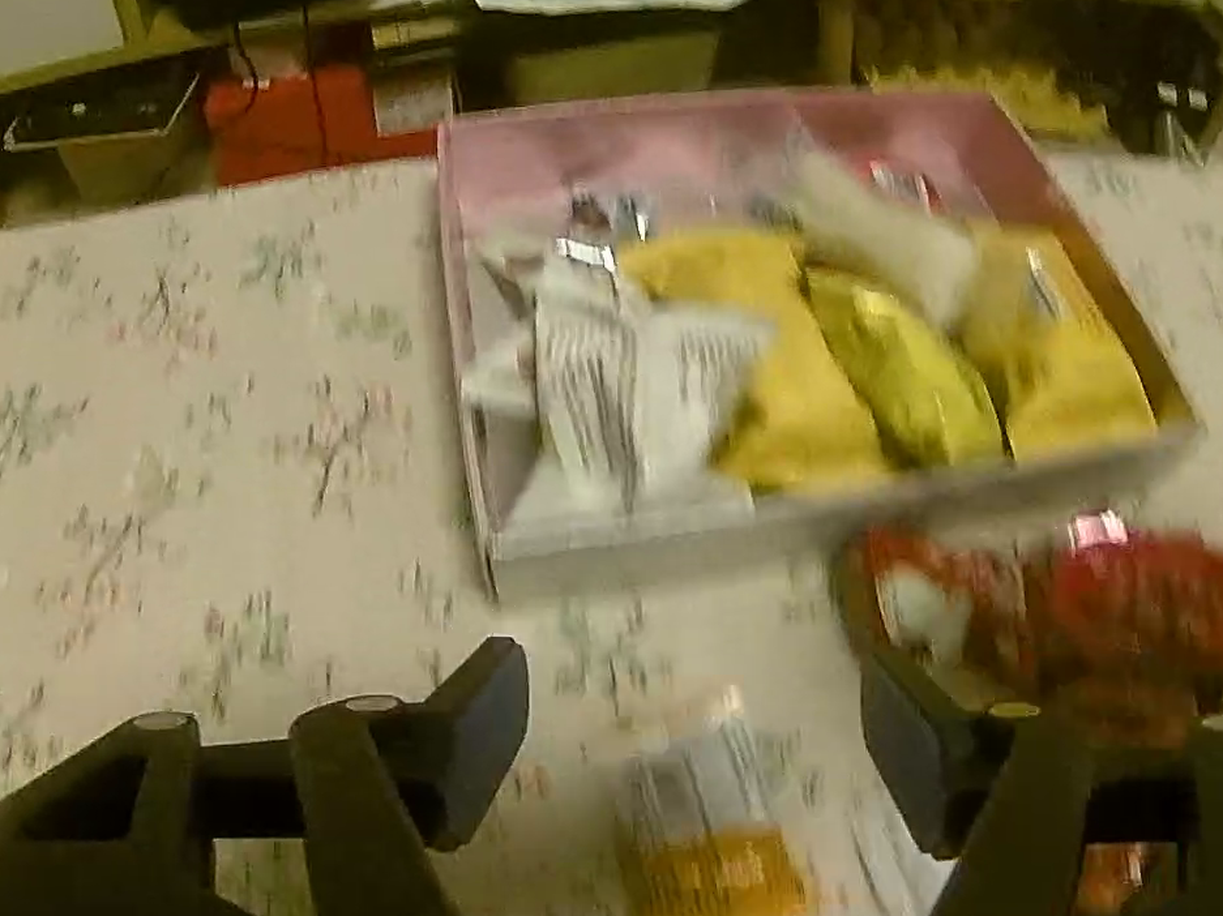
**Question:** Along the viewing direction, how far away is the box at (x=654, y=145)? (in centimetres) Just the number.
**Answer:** 40.1

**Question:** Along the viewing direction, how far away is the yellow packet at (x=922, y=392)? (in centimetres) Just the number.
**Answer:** 29.3

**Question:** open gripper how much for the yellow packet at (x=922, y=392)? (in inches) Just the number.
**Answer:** 1.2

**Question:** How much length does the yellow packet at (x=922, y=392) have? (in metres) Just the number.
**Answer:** 0.070

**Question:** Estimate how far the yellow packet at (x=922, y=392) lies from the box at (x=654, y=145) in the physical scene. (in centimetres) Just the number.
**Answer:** 17.7

